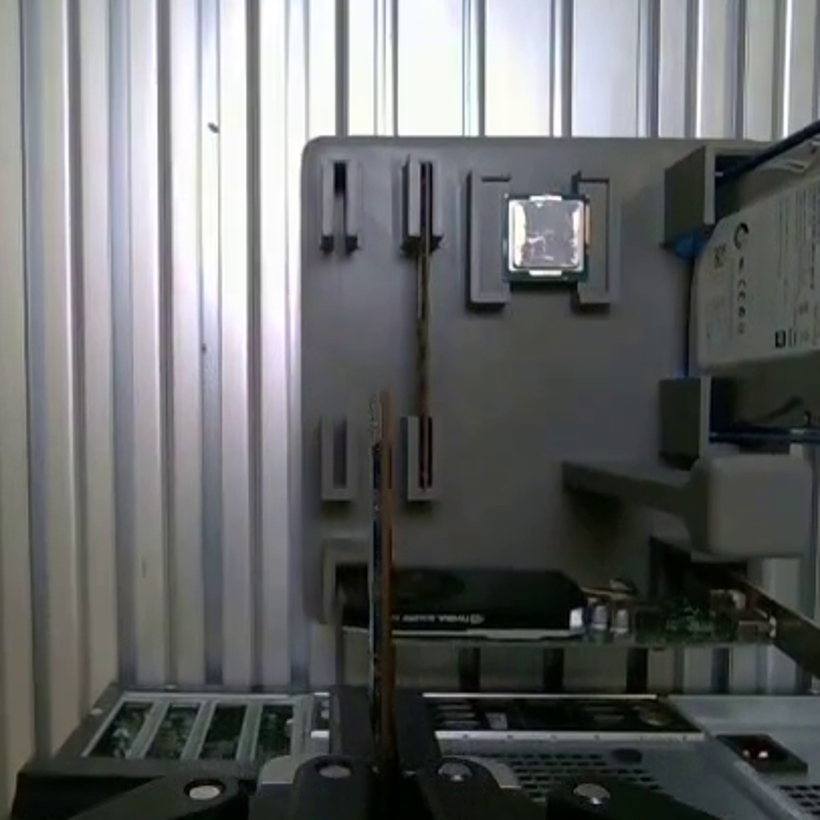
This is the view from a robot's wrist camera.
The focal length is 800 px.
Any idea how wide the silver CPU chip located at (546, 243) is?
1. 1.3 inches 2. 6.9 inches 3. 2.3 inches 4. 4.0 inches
1
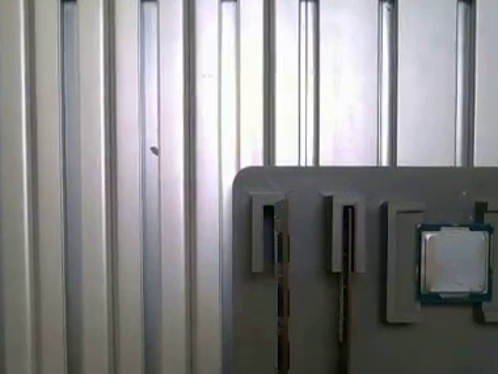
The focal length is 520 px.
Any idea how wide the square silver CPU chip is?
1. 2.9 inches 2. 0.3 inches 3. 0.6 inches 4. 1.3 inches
4
